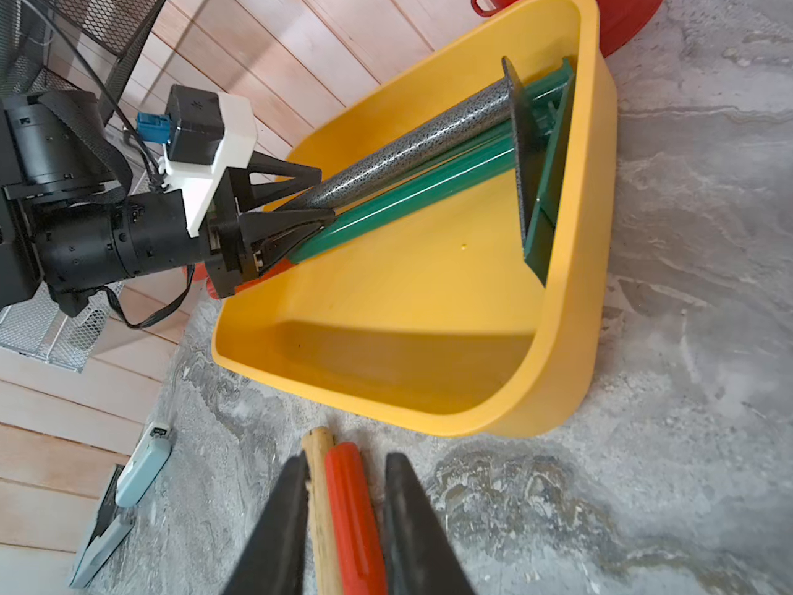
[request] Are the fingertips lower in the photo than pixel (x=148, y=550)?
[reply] No
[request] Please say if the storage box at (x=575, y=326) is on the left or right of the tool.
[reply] Right
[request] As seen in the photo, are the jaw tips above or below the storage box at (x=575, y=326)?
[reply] Below
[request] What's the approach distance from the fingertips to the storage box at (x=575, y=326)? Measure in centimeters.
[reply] 8 centimeters
